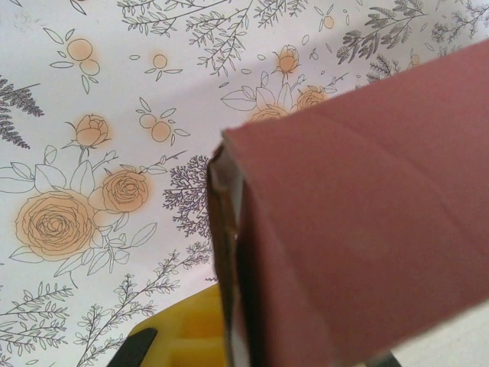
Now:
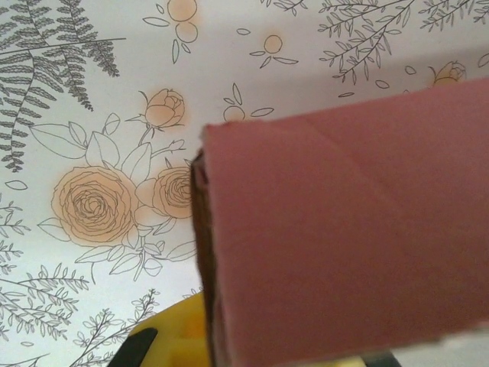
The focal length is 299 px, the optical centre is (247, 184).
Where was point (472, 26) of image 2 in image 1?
[290, 19]
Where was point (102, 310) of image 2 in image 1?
[91, 306]
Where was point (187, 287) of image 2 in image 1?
[155, 262]
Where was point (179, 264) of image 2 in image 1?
[142, 246]
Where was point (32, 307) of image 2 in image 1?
[26, 329]
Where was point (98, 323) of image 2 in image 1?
[91, 318]
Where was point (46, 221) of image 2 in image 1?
[17, 251]
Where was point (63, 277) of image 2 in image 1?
[48, 293]
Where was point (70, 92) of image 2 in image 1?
[4, 138]
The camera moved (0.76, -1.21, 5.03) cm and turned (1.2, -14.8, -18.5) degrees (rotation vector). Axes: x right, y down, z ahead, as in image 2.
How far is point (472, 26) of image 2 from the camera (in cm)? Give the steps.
Same point in image 1: (290, 19)
Lens distortion: small
Without the rotation = (290, 19) rotated by (-1.2, 14.8, 18.5) degrees = (427, 48)
Shift in x = 427 - 472 = -45 px
Pixels from centre = 427 - 247 = 180 px
Depth = (focal length · move right - pixels from centre · move ahead) / shift = (299 · 0.76 - 180 · 5.03) / (-45) = (227.24 - 905.4) / (-45) = -678.16 / (-45) = 15.1 cm
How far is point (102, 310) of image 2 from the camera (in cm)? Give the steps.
Same point in image 1: (91, 306)
Lens distortion: small
Without the rotation = (91, 306) rotated by (-1.2, 14.8, 18.5) degrees = (150, 261)
Shift in y = 261 - 310 = -49 px
Pixels from centre = 261 - 184 = 77 px
Depth = (focal length · move down - pixels from centre · move ahead) / shift = (299 · (-1.21) - 77 · 5.03) / (-49) = (-361.79 - 387.31) / (-49) = -749.1 / (-49) = 15.3 cm
